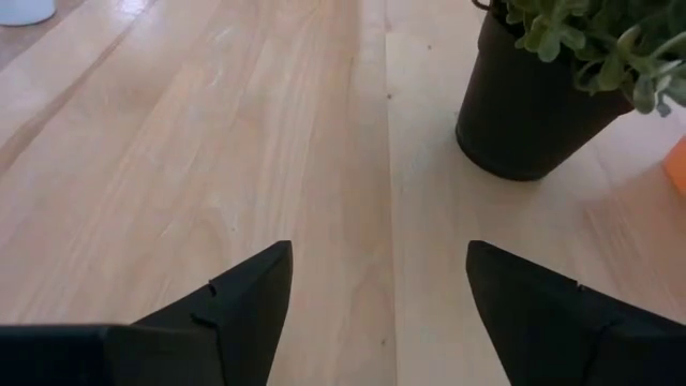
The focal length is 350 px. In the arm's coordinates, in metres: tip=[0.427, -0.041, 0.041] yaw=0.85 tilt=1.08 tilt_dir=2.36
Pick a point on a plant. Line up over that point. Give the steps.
Plant: pixel (639, 35)
Where the gripper would land: (356, 315)
Offset right in the picture: about 0.061 m
Offset up in the picture: about 0.036 m
Picture right, in the arm's axes = (cos(yaw), sin(yaw)) = (cos(0.85), sin(0.85)) = (0.660, 0.751)
Picture up, in the arm's axes = (-sin(yaw), cos(yaw)) = (-0.751, 0.660)
Move = offset right * picture right + offset up * picture up = 0.061 * (0.660, 0.751) + 0.036 * (-0.751, 0.660) = (0.013, 0.070) m
New position = tip + move = (0.427, -0.041) + (0.013, 0.070) = (0.440, 0.029) m
Length of the move = sqrt(0.013^2 + 0.070^2) = 0.071 m
Lined up to begin with (within 0.02 m)? 0.071 >= 0.02, so no
